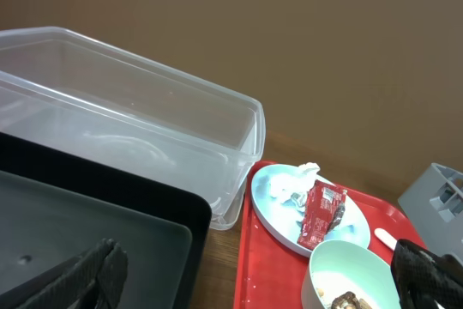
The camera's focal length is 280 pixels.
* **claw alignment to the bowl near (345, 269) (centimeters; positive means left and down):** [-9.9, +18.6]
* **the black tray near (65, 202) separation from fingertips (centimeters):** 26.7
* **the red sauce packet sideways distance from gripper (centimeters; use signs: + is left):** -9.4
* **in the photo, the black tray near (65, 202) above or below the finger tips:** above
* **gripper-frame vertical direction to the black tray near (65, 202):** down
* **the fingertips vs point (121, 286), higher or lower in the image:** higher
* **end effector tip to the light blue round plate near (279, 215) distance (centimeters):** 29.3
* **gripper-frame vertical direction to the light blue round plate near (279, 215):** down
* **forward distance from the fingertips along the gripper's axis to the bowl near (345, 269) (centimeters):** 15.7
